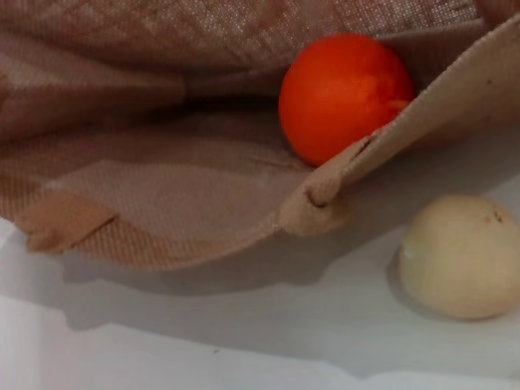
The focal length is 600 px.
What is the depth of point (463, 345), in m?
0.27
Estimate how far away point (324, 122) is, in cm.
33.0
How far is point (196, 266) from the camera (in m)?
0.34
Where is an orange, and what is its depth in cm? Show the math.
Position in the image: (348, 85)
Edge pixels: (282, 125), (396, 55)
Span in pixels = √((396 − 282)² + (125 − 55)²) = 134 px
True span ≈ 7.5 cm
Distance = focal length × true span / span in pixels = 600 × 7.5 / 134 = 33.6 cm
